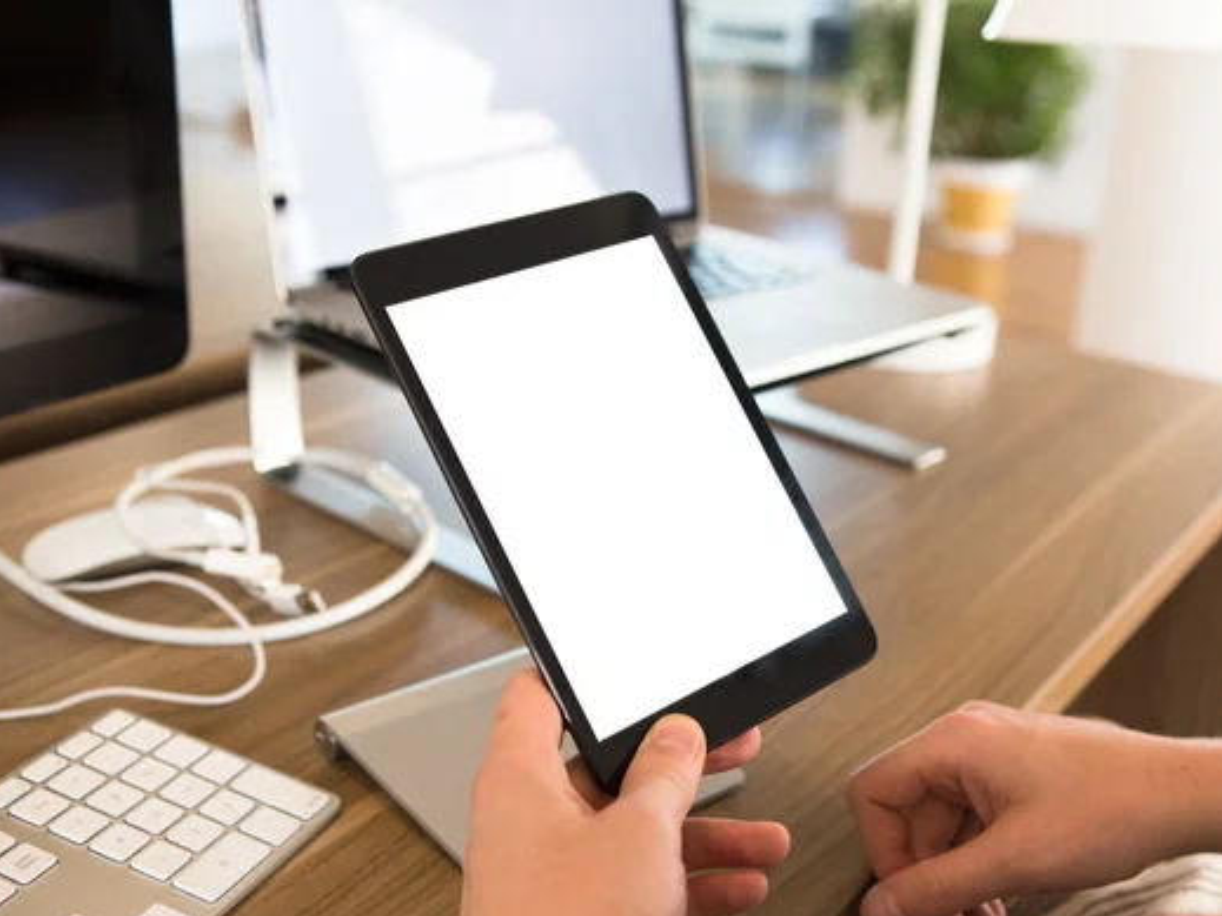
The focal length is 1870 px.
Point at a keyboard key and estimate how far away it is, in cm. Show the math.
Pixel: (281, 792)
Opposite edges: (234, 780), (326, 806)
Size in the image = sqrt((326 - 234)^2 + (806 - 780)^2) = 96 px
Physical size ≈ 3.4 cm
Distance from the camera = focal length * physical size / size in the image = 1870 * 3.4 / 96 = 66.2 cm
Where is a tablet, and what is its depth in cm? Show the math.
Pixel: (615, 472)
Opposite edges: (469, 231), (761, 717)
Size in the image = sqrt((761 - 469)^2 + (717 - 231)^2) = 567 px
Physical size ≈ 20.1 cm
Distance from the camera = focal length * physical size / size in the image = 1870 * 20.1 / 567 = 66.3 cm
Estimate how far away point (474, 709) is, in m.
0.715
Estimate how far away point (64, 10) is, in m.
0.721
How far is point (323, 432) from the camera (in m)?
0.955
